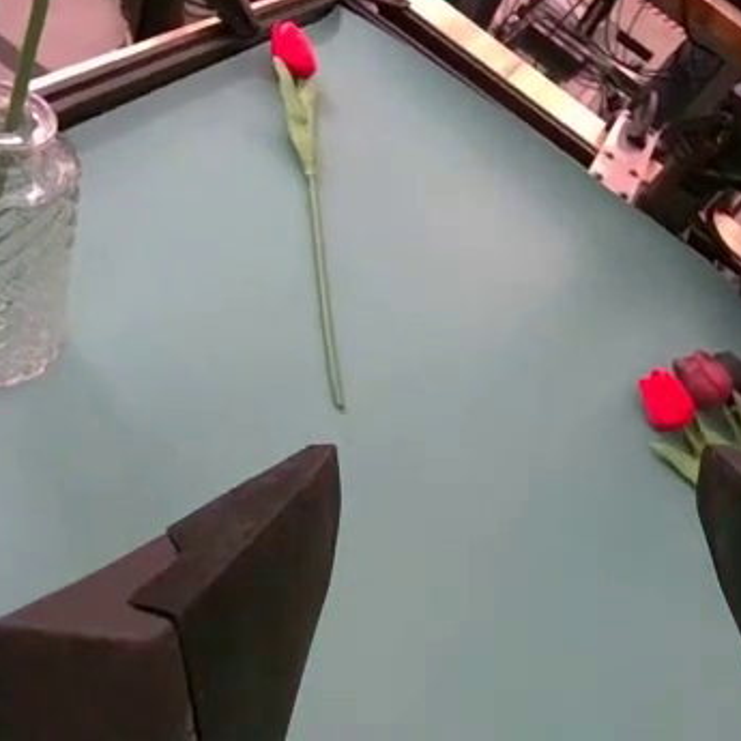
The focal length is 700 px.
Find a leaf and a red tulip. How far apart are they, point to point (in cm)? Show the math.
Leaf: at (677, 458), depth ~ 49.3 cm
Red tulip: at (291, 44), depth ~ 53.2 cm
Gap in the image plane ~ 42.2 cm
Depth gap = 53.2 - 49.3 = 3.9 cm
Distance = sqrt(gap in the image plane**2 + depth gap**2) = sqrt(42.2**2 + 3.9**2) = 42.4 cm
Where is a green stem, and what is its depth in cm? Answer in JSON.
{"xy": [314, 196], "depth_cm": 48.3}
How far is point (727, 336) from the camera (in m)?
0.62
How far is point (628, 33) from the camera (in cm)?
296.0
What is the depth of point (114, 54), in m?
0.47
